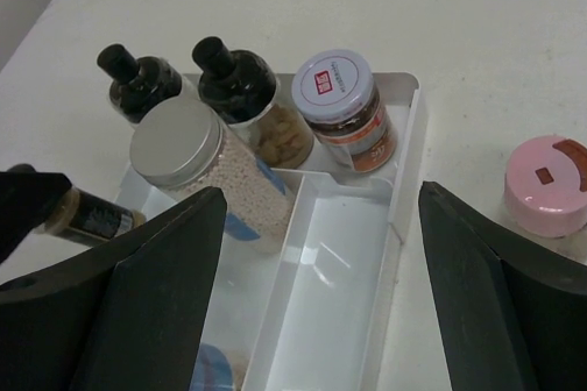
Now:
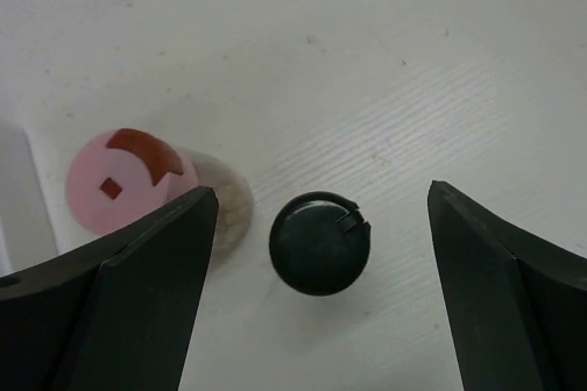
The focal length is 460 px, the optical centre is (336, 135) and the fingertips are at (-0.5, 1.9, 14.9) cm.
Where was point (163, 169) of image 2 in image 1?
out of view
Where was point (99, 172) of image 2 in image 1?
[539, 161]
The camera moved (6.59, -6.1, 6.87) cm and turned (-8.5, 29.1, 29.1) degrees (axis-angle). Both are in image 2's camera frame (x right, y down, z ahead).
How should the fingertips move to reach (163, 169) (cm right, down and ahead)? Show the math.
In image 1: out of view, so can't triangulate
Depth by eye ≈ 19.1 cm
Right of the camera = (x - centre x) * depth / focal length = (163 - 336) * 19.1 / 460 = -7.2 cm
Down from the camera = (y - centre y) * depth / focal length = (169 - 135) * 19.1 / 460 = 1.4 cm
From the fingertips = (right, down, depth) - fingertips = (-7.2, 1.4, 19.1) - (-0.5, 1.9, 14.9) = (-6.7, -0.5, 4.2) cm
Between the fingers? no
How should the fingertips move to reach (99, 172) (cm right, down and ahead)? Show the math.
In image 1: (539, 161)
Lens distortion: small
With the camera's turn undone = (539, 161) rotated by (8.5, -29.1, -29.1) degrees = (275, 56)
Shift in x = 275 - 99 = 176 px
Pixels from centre = 275 - 336 = -61 px
Depth = (focal length * move right - pixels from centre * move ahead) / shift = (460 * 6.59 - (-61) * 6.87) / 176 = (3031.4 - (-419.07)) / 176 = 3450.47 / 176 = 19.6 cm
Right of the camera = (x - centre x) * depth / focal length = (99 - 336) * 19.6 / 460 = -10.1 cm
Down from the camera = (y - centre y) * depth / focal length = (172 - 135) * 19.6 / 460 = 1.6 cm
From the fingertips = (right, down, depth) - fingertips = (-10.1, 1.6, 19.6) - (-0.5, 1.9, 14.9) = (-9.6, -0.3, 4.7) cm
Between the fingers? no
